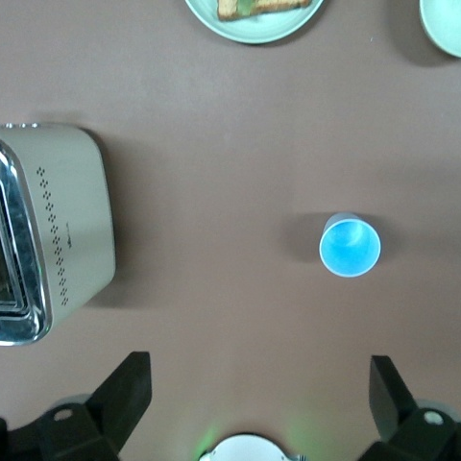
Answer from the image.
After swapping the positions of the toaster and the blue cup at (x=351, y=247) in an editor, which side of the blue cup is the toaster on, left or right?
right

With x counting up from the image's left edge, would assigning the blue cup's x to the toaster by mistake give an x that is too small or too large?
too large

